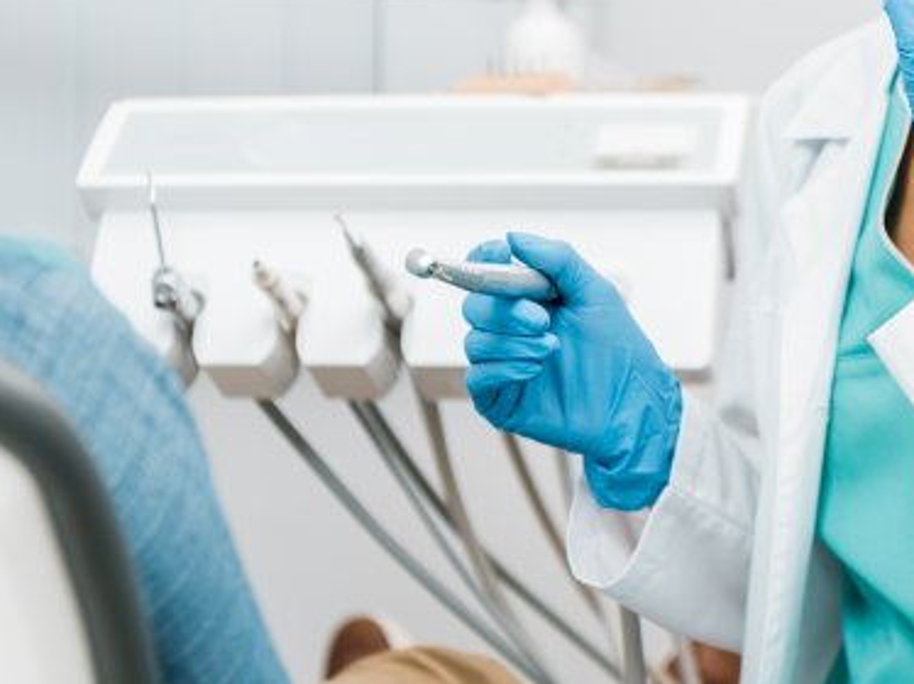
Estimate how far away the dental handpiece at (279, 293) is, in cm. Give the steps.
Edge pixels: (252, 262), (297, 331)
Real span ≈ 5.3 cm
Span in the image = √((297 − 252)² + (331 − 262)²) = 82 px
Focal length ≈ 1810 px
Depth = focal length × real span / span in the image = 1810 × 5.3 / 82 = 117.0 cm
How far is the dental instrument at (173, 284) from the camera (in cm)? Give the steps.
Edge pixels: (149, 175), (189, 386)
Real span ≈ 13.7 cm
Span in the image = √((189 − 149)² + (386 − 175)²) = 215 px
Depth = focal length × real span / span in the image = 1810 × 13.7 / 215 = 115.3 cm
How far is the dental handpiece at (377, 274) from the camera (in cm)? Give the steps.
Edge pixels: (342, 215), (403, 330)
Real span ≈ 8.2 cm
Span in the image = √((403 − 342)² + (330 − 215)²) = 130 px
Depth = focal length × real span / span in the image = 1810 × 8.2 / 130 = 114.2 cm
